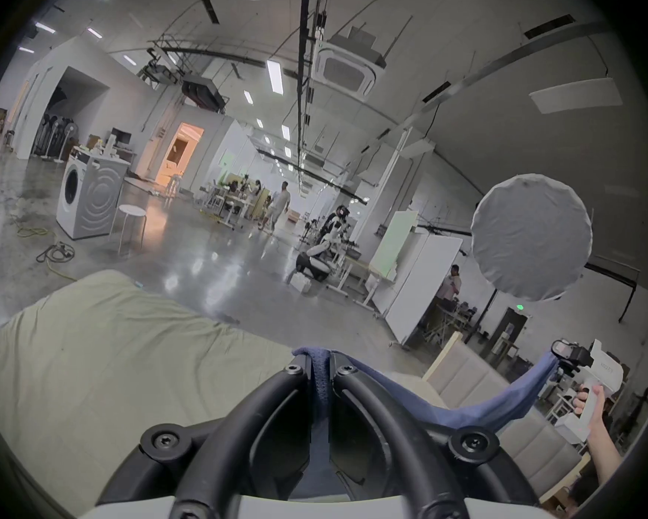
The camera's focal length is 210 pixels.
Depth of the spot at pixel (447,317) from the viewer? Tell me briefly.
=> About 3.78 m from the camera.
How much farther from the viewer is the spot at pixel (330,115) than the spot at pixel (392,300)? Tell me briefly.
=> 2.94 m more distance.
In terms of depth, which comes first from the camera: the spot at pixel (233,355) or the spot at pixel (159,188)? Answer in a sentence.
=> The spot at pixel (233,355) is the nearer one.
What is the Euclidean distance between the spot at pixel (330,115) and the spot at pixel (447,317)? Tell me briefly.
=> Roughly 7.42 m in a straight line.
At what distance from the camera does the spot at pixel (229,108) appear? Answer in a sentence.
=> Its depth is about 5.64 m.
I want to know how far the spot at pixel (413,204) is from the camera. Tell me briefly.
=> About 6.24 m from the camera.
